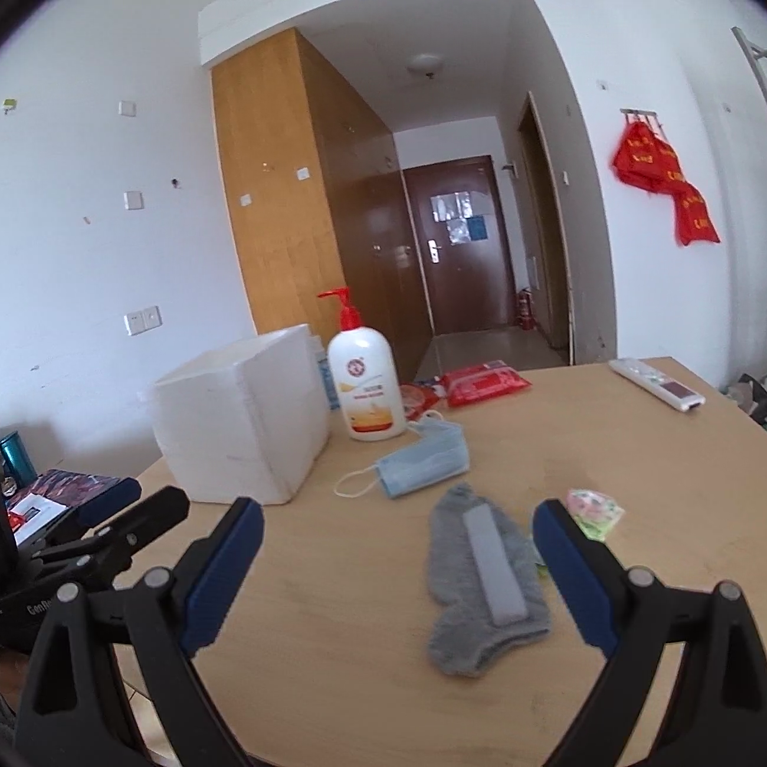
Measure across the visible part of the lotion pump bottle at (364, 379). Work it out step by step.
Actual span ~ 19.8 cm
Endpoints: (343, 287), (379, 440)
Span in pixels = sqrt((379 - 343)**2 + (440 - 287)**2) = 157 px
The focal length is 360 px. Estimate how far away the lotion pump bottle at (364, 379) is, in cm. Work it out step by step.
Distance = focal length * actual span / span in pixels = 360 * 19.8 / 157 = 45.4 cm
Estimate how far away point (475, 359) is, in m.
3.17
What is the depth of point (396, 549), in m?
0.28
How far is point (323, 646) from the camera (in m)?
0.20
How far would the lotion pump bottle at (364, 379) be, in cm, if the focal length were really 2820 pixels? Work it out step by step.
Distance = focal length * actual span / span in pixels = 2820 * 19.8 / 157 = 355.6 cm
